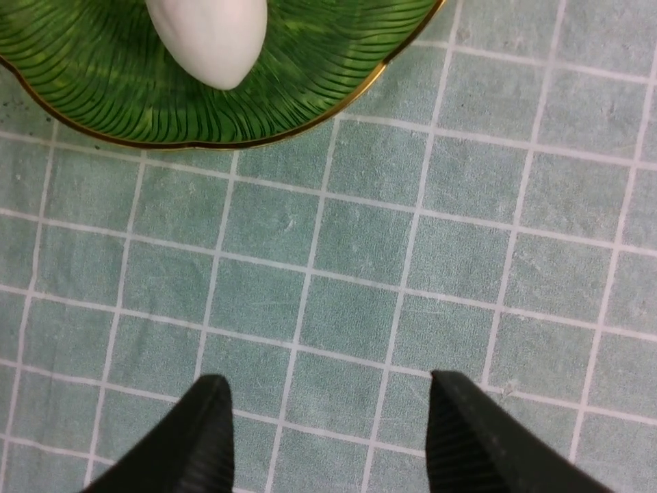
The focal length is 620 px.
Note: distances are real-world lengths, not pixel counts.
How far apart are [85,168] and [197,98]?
71mm

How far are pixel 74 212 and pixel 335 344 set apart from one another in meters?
0.153

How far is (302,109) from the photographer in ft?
0.979

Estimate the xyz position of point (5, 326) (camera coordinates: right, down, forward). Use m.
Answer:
(-0.174, 0.043, 0.329)

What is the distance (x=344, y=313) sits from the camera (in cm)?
31.6

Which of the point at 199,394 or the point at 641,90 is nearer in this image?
the point at 199,394

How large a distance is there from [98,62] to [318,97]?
116 millimetres

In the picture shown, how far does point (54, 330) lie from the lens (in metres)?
0.327

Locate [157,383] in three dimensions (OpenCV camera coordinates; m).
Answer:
(-0.090, 0.072, 0.324)

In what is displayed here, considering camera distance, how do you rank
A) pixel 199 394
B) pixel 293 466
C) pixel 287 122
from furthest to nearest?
pixel 293 466 > pixel 287 122 > pixel 199 394

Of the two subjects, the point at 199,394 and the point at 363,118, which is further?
the point at 363,118

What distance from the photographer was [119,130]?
29.1cm

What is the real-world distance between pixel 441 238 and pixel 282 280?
0.083 metres

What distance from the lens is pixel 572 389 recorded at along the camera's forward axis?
12.16 inches

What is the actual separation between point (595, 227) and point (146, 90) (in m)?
0.233

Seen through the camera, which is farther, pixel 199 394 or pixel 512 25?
pixel 512 25

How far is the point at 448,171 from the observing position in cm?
31.1

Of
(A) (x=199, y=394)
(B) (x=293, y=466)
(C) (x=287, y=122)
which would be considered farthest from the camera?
(B) (x=293, y=466)

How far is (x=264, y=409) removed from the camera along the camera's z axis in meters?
0.320

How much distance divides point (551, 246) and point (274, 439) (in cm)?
17.0

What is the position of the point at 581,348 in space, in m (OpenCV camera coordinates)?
(0.123, 0.050, 0.308)

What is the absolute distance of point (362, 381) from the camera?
31.6cm

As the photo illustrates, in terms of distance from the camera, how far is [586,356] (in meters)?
0.308
